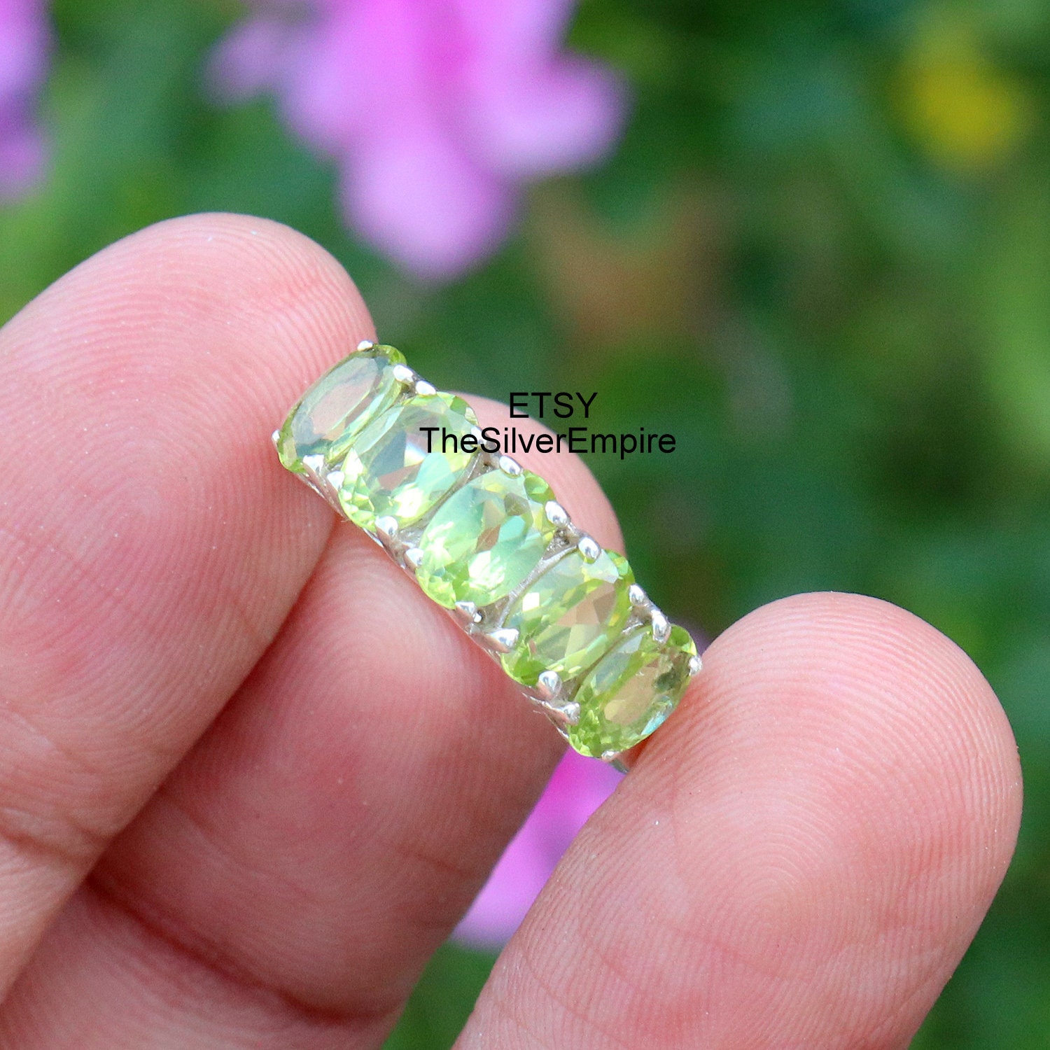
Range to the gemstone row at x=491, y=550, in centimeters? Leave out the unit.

8.0

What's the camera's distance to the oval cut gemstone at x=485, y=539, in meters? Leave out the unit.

0.080

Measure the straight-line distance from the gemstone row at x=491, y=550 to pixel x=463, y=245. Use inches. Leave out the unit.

1.0

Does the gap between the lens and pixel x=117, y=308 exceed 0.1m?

no

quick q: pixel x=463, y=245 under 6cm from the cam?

no

